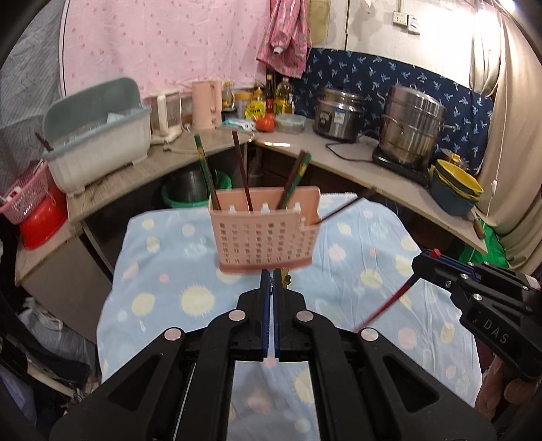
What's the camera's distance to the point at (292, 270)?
0.406m
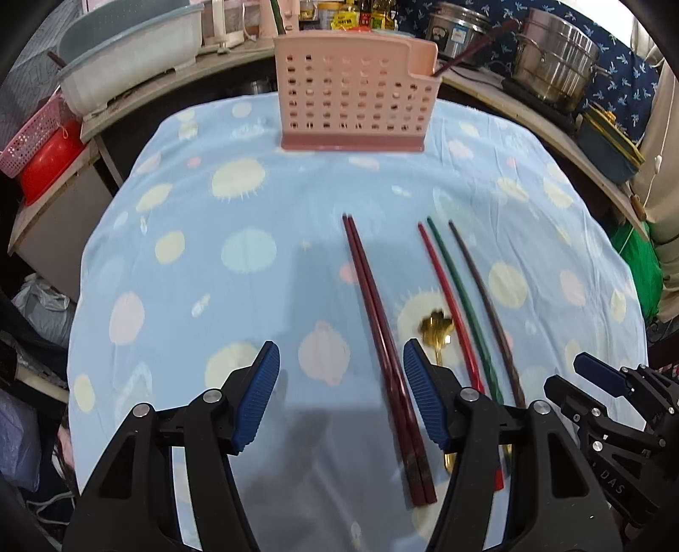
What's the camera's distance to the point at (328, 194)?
0.248m
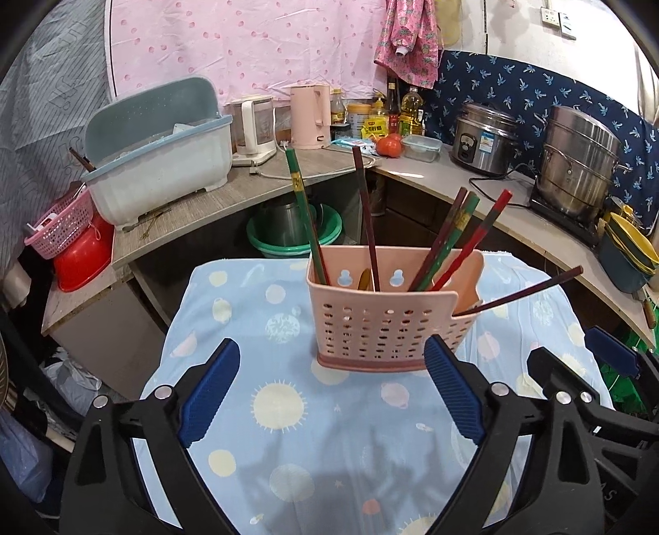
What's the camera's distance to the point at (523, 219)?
0.557m
